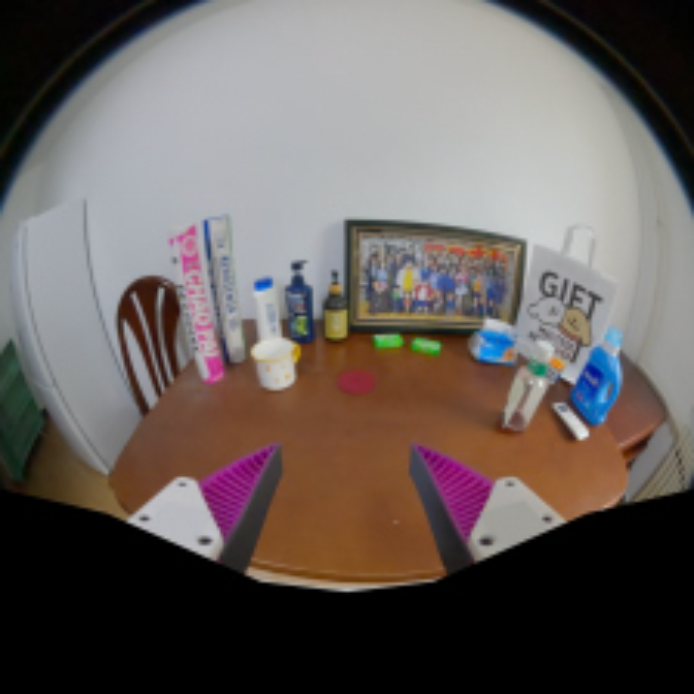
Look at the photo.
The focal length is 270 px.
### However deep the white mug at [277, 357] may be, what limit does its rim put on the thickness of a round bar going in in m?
0.087

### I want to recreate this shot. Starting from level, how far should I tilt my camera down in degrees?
31

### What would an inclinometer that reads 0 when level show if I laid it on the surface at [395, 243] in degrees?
79

